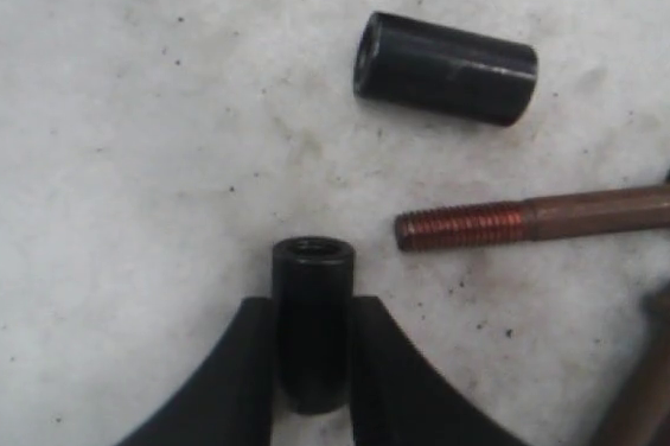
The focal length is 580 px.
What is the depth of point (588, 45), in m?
0.131
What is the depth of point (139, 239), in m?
0.127
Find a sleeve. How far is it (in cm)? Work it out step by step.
Location: (313, 271)
Edge pixels: (313, 236), (313, 414)
Size in the image = 414 - 236 = 178 px
Physical size ~ 3.6 cm
Depth = focal length * physical size / size in the image = 580 * 3.6 / 178 = 11.7 cm
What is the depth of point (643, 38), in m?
0.132
